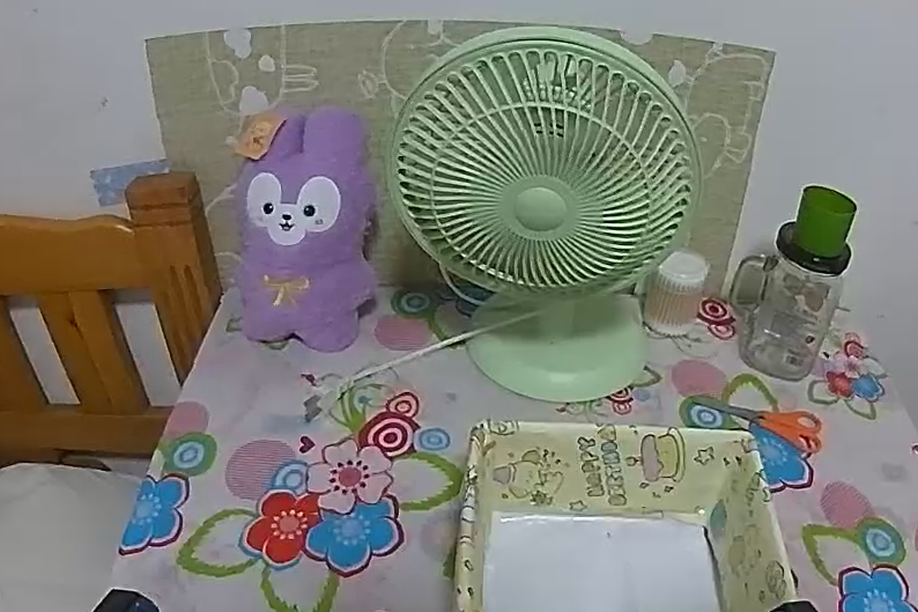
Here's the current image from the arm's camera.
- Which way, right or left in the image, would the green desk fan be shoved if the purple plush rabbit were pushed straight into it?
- Right.
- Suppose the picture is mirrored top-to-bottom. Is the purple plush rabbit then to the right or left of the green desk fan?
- Left.
